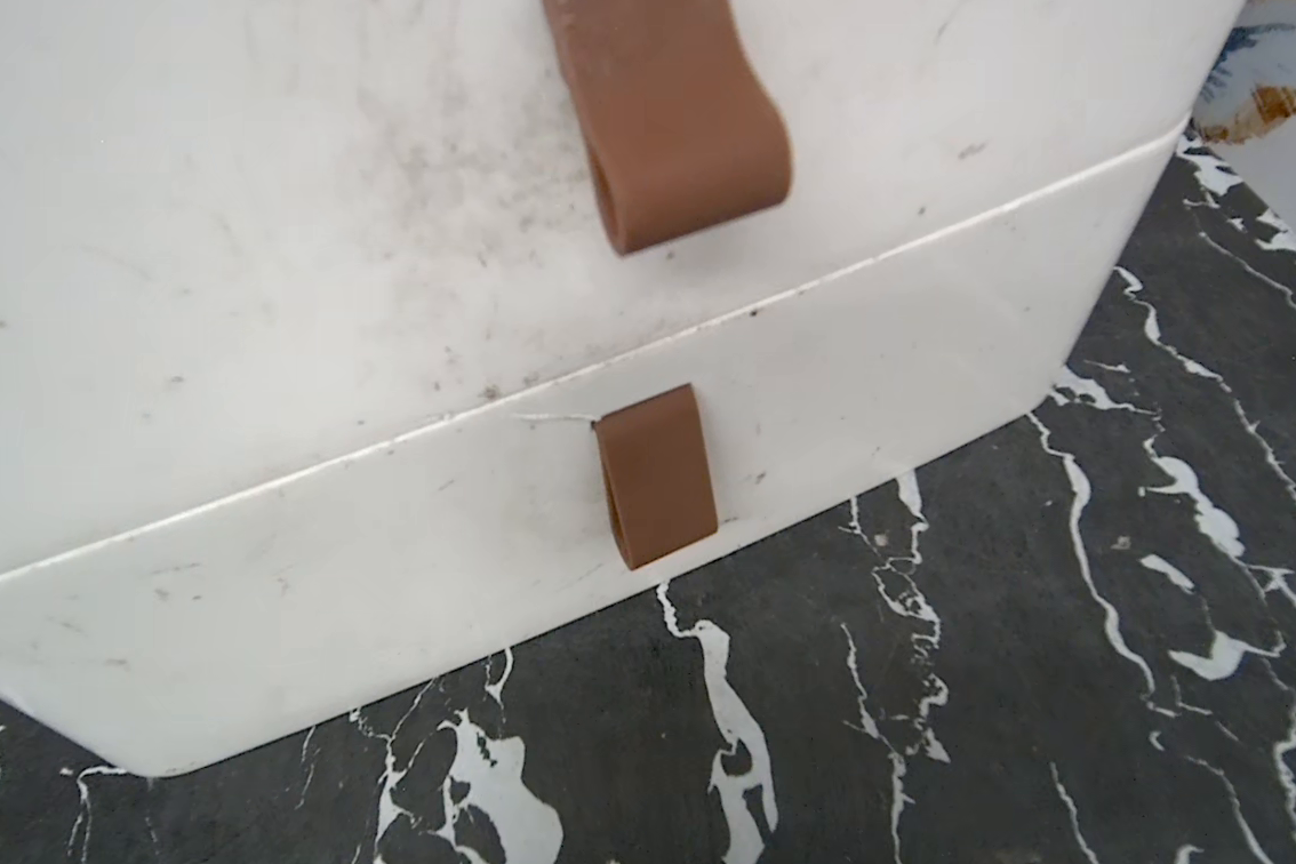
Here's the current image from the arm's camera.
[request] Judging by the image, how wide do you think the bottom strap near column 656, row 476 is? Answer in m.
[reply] 0.022 m, roughly.
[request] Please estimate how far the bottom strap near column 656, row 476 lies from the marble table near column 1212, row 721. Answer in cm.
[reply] About 12.8 cm.
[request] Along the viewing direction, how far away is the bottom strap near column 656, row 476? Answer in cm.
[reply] 15.2 cm from the camera.
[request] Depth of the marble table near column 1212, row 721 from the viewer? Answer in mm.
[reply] Estimated at 162 mm.
